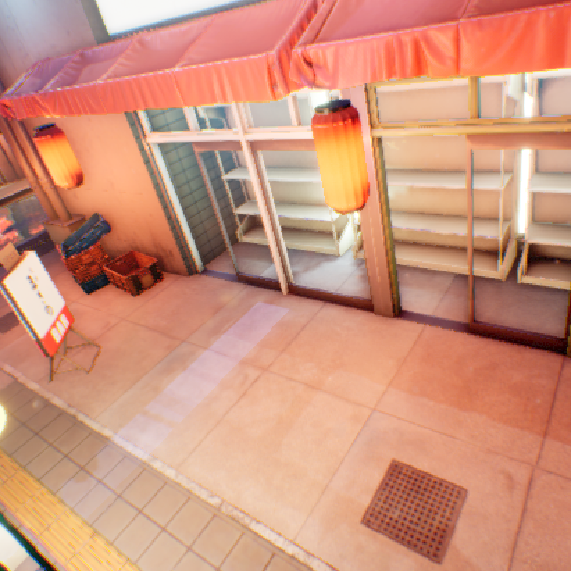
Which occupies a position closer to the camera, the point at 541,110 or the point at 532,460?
the point at 532,460

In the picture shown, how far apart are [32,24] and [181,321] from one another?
493cm

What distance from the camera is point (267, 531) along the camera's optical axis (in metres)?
3.88

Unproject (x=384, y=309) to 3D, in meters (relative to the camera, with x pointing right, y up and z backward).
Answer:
(1.31, -0.30, -5.80)

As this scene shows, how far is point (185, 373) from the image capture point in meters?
5.86

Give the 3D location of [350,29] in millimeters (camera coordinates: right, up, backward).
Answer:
(507, 1966, -3326)

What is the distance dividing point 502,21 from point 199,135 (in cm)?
443

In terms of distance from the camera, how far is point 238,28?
13.7 feet

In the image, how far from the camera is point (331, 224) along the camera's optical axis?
7.88m

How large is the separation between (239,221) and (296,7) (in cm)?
521

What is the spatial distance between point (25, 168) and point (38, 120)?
42.4 inches

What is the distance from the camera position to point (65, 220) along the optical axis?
351 inches

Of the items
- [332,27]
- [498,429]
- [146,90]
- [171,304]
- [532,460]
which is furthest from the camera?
[171,304]

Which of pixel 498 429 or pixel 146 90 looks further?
pixel 146 90

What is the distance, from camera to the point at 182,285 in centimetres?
783

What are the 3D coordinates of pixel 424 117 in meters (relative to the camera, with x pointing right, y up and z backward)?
(1.88, 2.27, -5.84)

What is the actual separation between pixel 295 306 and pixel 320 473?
2747mm

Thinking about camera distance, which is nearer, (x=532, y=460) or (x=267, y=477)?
(x=532, y=460)

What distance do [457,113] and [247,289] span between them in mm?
3985

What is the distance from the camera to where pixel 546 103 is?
493cm

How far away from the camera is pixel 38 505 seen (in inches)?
184

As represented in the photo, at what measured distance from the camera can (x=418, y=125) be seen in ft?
13.9

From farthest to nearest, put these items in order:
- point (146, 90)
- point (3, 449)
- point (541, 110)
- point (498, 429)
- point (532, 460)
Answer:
point (3, 449) → point (541, 110) → point (146, 90) → point (498, 429) → point (532, 460)
